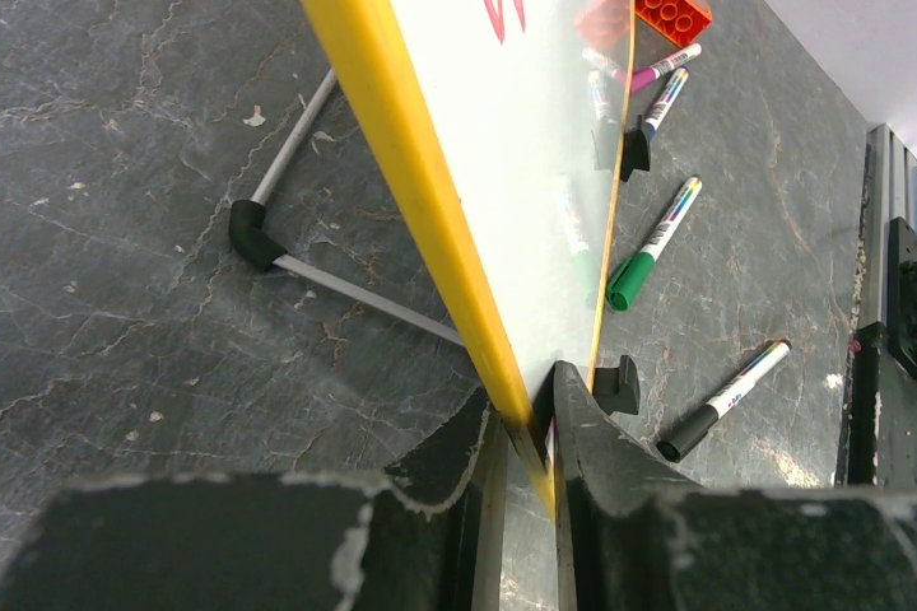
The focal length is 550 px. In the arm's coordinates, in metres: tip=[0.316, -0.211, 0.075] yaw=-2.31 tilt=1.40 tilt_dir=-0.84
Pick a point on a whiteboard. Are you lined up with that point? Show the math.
Whiteboard: pixel (507, 77)
Going straight down, the gripper lands at: (530, 375)
Error right in the picture ~ -0.043 m
Error up in the picture ~ 0.019 m
Picture right, in the arm's axes = (cos(yaw), sin(yaw)) = (cos(-2.31), sin(-2.31)) = (-0.674, -0.739)
Picture up, in the arm's axes = (-sin(yaw), cos(yaw)) = (0.739, -0.674)
Move = error right * picture right + error up * picture up = -0.043 * (-0.674, -0.739) + 0.019 * (0.739, -0.674) = (0.043, 0.019) m
Goal = tip + move = (0.316, -0.211) + (0.043, 0.019) = (0.359, -0.192) m
Distance to move = sqrt(0.043**2 + 0.019**2) = 0.047 m
Lined up (within 0.02 m)? 0.047 >= 0.02, so no
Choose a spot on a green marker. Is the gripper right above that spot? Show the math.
Green marker: pixel (631, 274)
Going straight down, the gripper lands at: (530, 375)
Error right in the picture ~ 0.094 m
Error up in the picture ~ 0.097 m
Picture right, in the arm's axes = (cos(yaw), sin(yaw)) = (cos(-2.31), sin(-2.31)) = (-0.674, -0.739)
Picture up, in the arm's axes = (-sin(yaw), cos(yaw)) = (0.739, -0.674)
Move = error right * picture right + error up * picture up = 0.094 * (-0.674, -0.739) + 0.097 * (0.739, -0.674) = (0.008, -0.135) m
Goal = tip + move = (0.316, -0.211) + (0.008, -0.135) = (0.324, -0.346) m
Distance to move = sqrt(0.008**2 + (-0.135)**2) = 0.135 m
Lined up (within 0.02 m)? 0.135 >= 0.02, so no
